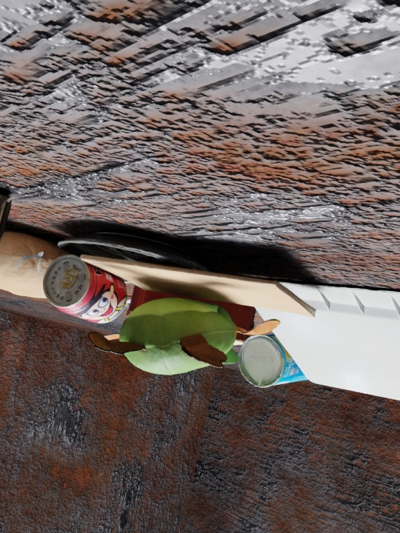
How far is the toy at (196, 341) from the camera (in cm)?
79.2
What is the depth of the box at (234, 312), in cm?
95.0
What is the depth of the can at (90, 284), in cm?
77.9
